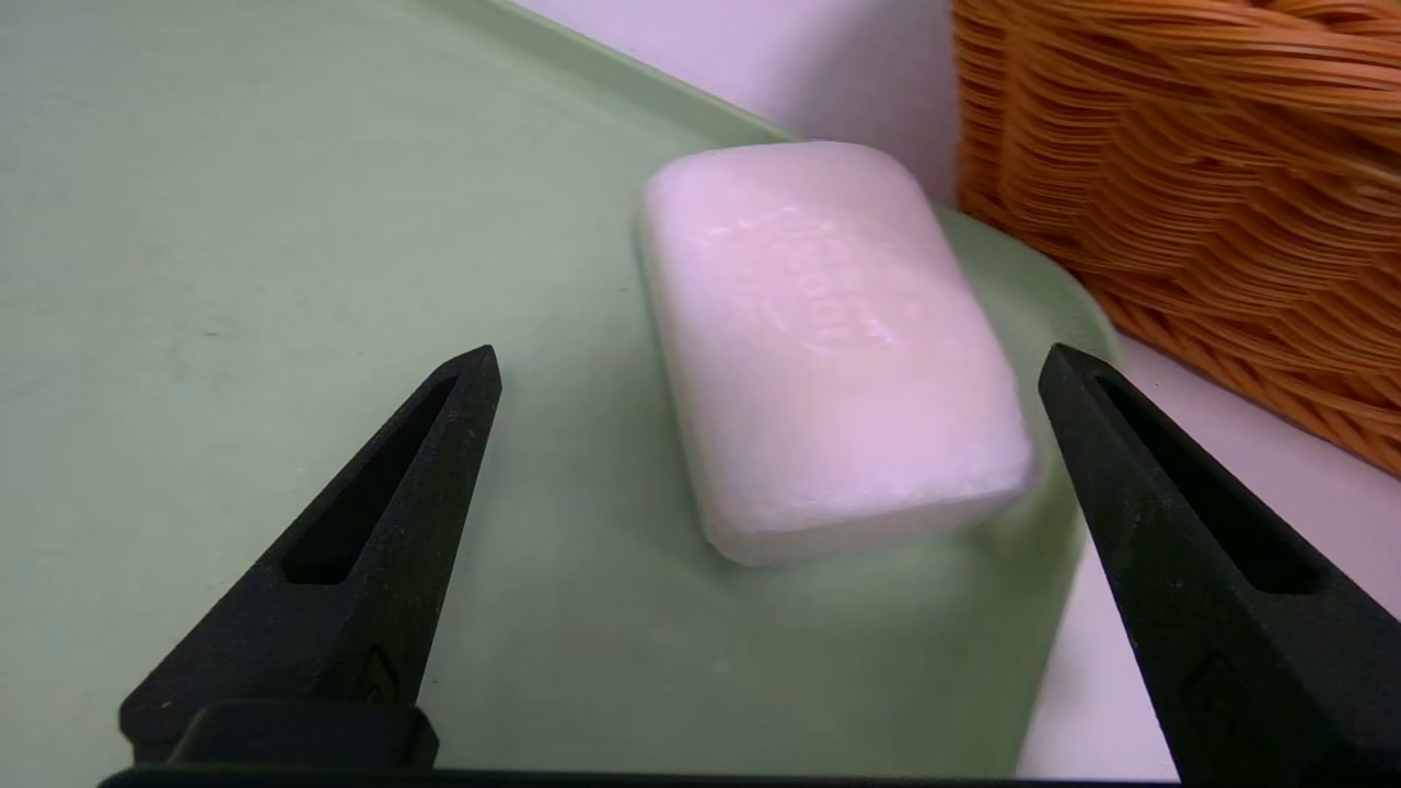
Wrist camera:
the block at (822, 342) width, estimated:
6 centimeters
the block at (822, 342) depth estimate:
13 centimeters
